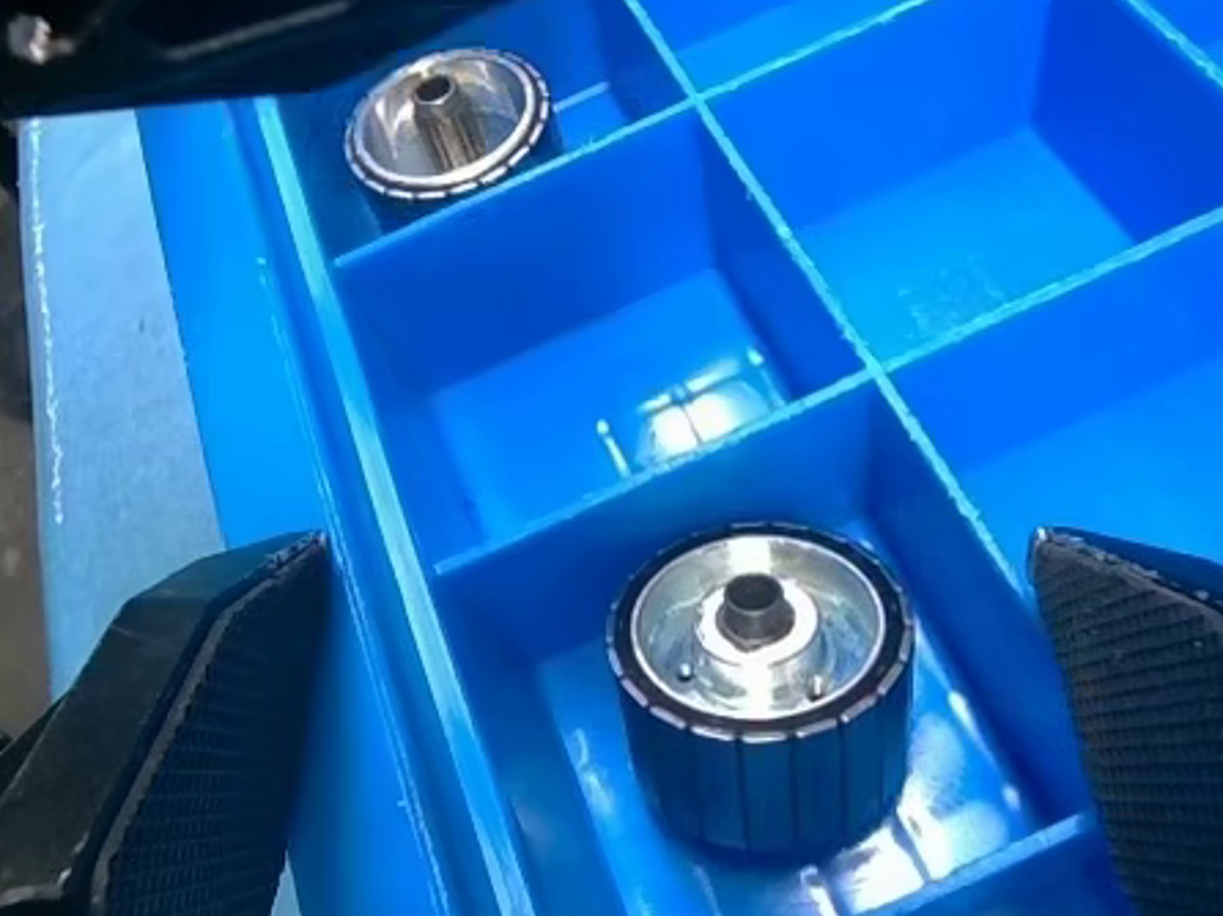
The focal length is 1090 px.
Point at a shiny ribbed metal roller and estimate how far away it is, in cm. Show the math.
Position in the image: (766, 634)
Endpoints: (760, 525), (760, 851)
Apparent size = 851 − 525 = 326 px
Real size ≈ 3.4 cm
Distance from the camera = focal length × real size ÷ apparent size = 1090 × 3.4 ÷ 326 = 11.4 cm
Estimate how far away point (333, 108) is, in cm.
16.9
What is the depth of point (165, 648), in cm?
7.3
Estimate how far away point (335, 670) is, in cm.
9.6
